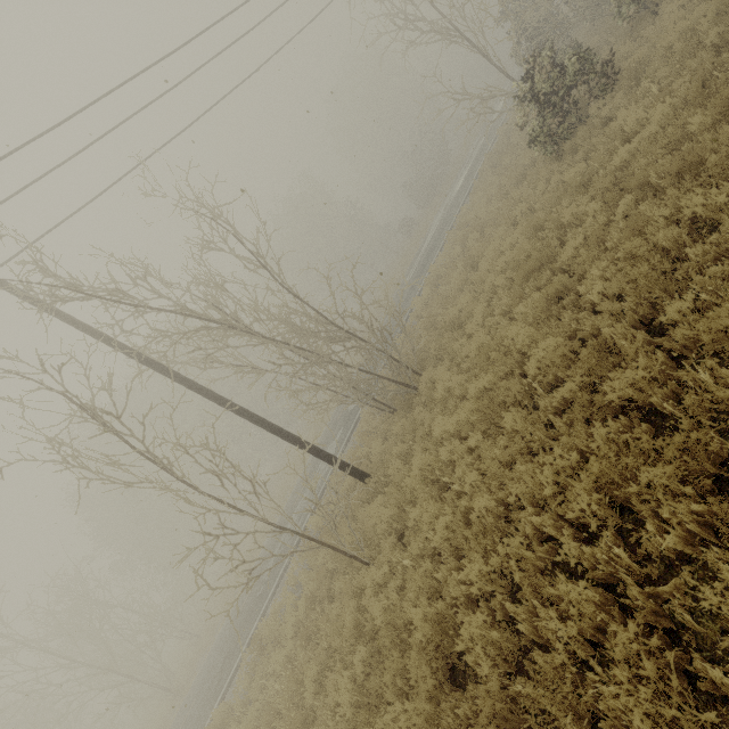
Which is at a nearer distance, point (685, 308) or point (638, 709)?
point (638, 709)

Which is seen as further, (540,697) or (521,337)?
(521,337)

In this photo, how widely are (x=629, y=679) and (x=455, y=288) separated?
11.8 metres

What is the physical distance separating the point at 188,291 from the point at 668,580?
32.2 ft

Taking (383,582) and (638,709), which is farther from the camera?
(383,582)

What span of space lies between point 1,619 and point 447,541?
24.3 m

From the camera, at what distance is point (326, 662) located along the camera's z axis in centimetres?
749

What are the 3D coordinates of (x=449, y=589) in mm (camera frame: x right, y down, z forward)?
(1251, 3317, 5375)

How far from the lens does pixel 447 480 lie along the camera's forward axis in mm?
6977

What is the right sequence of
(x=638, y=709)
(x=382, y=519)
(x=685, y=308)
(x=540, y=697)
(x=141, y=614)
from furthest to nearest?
(x=141, y=614)
(x=382, y=519)
(x=685, y=308)
(x=540, y=697)
(x=638, y=709)

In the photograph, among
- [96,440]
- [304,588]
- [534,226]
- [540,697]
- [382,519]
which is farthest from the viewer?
[96,440]

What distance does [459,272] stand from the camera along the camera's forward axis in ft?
46.4

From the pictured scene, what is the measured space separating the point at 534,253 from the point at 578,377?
4031 mm

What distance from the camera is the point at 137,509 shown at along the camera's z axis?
3111 centimetres

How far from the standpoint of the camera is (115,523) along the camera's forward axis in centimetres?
3120

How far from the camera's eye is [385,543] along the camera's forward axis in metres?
7.73

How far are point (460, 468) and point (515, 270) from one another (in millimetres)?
5669

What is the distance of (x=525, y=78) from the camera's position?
10.4 meters

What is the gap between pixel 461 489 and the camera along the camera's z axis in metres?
6.67

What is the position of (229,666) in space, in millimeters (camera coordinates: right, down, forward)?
(-5077, 11376, 13711)

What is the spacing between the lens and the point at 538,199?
36.4 ft
